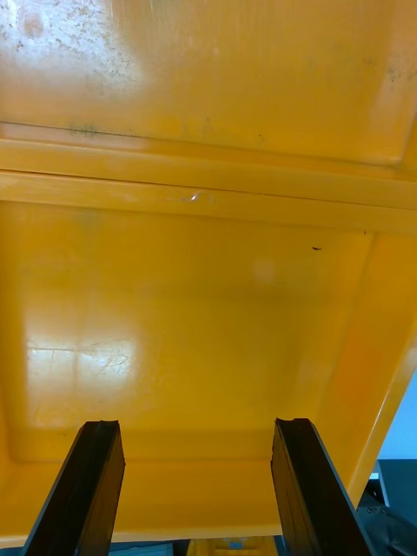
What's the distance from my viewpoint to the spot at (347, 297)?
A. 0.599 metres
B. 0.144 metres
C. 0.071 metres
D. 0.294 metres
D.
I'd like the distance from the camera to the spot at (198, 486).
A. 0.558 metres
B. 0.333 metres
B.
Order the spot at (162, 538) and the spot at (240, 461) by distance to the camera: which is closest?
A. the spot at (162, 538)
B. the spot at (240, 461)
A.
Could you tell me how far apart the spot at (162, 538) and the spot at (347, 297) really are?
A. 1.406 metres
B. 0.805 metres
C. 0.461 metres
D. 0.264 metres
D.
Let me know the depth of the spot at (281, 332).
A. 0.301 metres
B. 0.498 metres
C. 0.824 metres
A.
